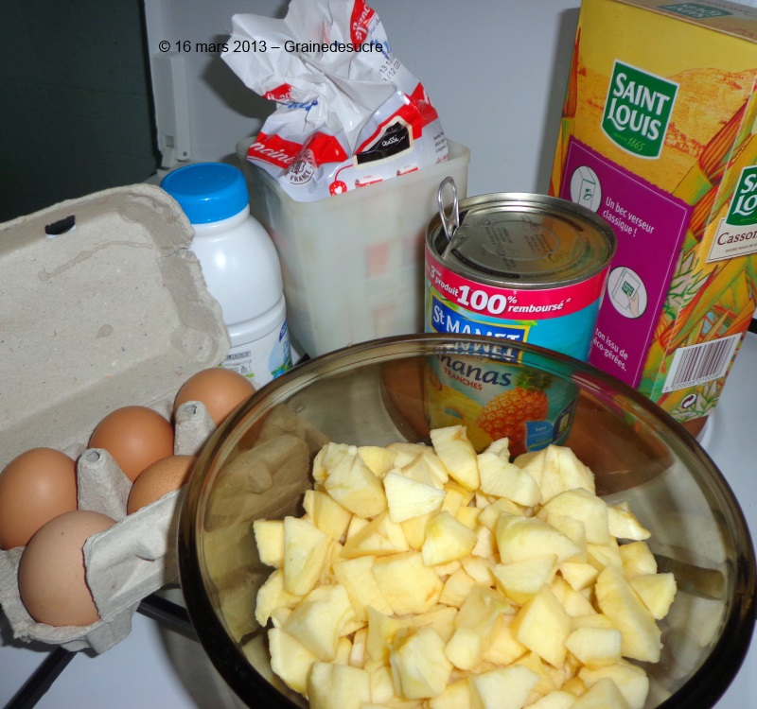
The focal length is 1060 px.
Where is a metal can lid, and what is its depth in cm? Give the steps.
Location: (523, 241)
Edges: (427, 237), (614, 245)
Span in the image = sqrt((614 - 427)^2 + (245 - 237)^2) = 187 px
True span: about 8.6 cm
Depth = focal length * true span / span in the image = 1060 * 8.6 / 187 = 48.7 cm
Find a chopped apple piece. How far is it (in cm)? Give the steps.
Location: (628, 615)
Edges: (602, 570), (655, 662)
Span in the image = sqrt((655 - 602)^2 + (662 - 570)^2) = 106 px
True span: about 4.1 cm
Depth = focal length * true span / span in the image = 1060 * 4.1 / 106 = 41.0 cm
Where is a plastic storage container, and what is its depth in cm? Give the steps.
Location: (354, 252)
Edges: (288, 305), (469, 158)
Span in the image = sqrt((469 - 288)^2 + (305 - 158)^2) = 233 px
True span: about 12.3 cm
Depth = focal length * true span / span in the image = 1060 * 12.3 / 233 = 56.0 cm
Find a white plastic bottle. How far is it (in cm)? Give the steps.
Location: (237, 267)
Edges: (201, 163), (274, 376)
Span in the image = sqrt((274 - 201)^2 + (376 - 163)^2) = 225 px
True span: about 11.4 cm
Depth = focal length * true span / span in the image = 1060 * 11.4 / 225 = 53.7 cm
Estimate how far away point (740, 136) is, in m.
0.435
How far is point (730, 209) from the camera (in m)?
0.456
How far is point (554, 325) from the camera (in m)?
0.465
